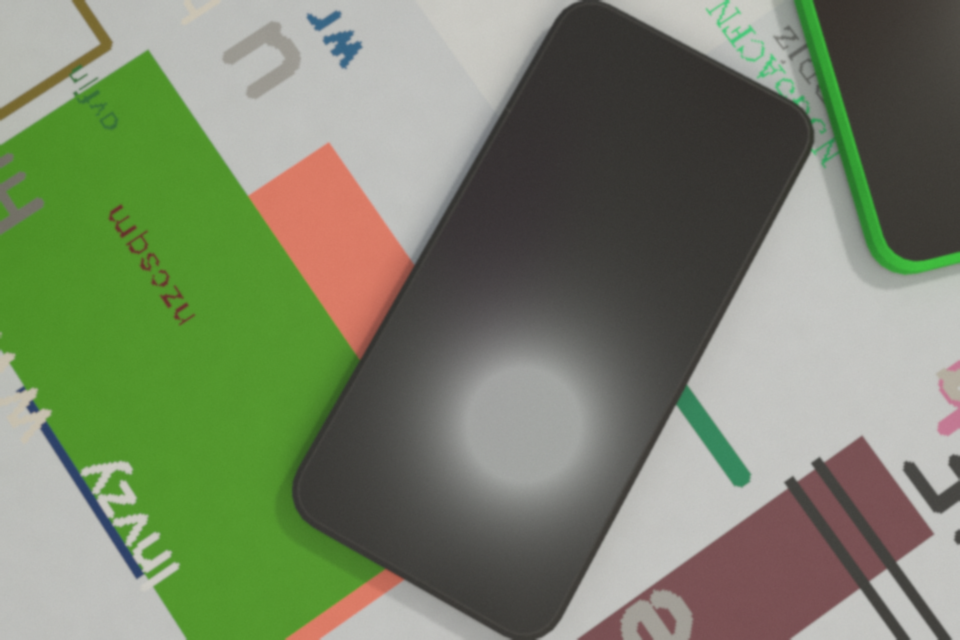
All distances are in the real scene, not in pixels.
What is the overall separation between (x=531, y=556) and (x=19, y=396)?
127mm

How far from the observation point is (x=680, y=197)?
28.8 cm

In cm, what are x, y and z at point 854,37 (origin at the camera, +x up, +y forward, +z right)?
(6.8, 29.3, 9.0)

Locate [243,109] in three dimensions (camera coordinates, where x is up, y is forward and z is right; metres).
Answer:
(0.052, 0.299, -0.058)

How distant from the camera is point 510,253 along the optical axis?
0.286m

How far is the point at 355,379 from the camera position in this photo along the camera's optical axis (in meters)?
0.282

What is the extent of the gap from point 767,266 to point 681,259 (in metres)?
0.024

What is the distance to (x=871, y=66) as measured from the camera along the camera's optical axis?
292mm

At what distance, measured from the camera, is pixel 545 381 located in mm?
282

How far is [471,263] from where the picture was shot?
28.6 cm

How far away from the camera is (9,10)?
0.303 metres

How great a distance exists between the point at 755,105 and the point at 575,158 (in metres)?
0.045

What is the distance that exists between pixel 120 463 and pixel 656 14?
17.0cm

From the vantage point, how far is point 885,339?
0.292 m

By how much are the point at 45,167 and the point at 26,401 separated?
0.188ft

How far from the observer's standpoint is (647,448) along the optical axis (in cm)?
28.1

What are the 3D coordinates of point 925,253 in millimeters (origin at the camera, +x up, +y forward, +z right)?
(16, 286, 105)

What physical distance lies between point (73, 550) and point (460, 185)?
12.5cm
